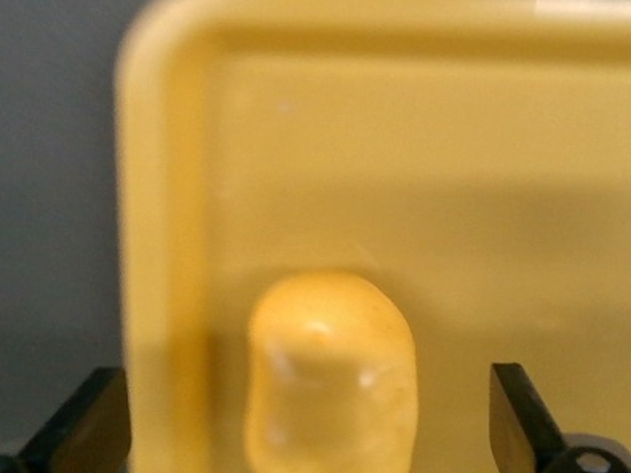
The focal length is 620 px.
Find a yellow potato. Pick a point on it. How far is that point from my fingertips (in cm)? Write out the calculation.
Where the fingertips would meet: at (311, 405), depth ≈ 16.4 cm
Yellow potato: at (328, 413), depth ≈ 21.0 cm
Ahead = object depth − fingertip depth = 21.0 − 16.4 = 4.6 cm
Right of the fingertips ≈ 0.3 cm
Down from the fingertips ≈ 2.0 cm
Straight-line distance = √(ahead² + right² + down²) = √(4.6² + 0.3² + 2.0²) = 5.0 cm
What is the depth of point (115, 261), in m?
0.24
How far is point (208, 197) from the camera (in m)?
0.23
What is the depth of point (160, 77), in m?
0.21
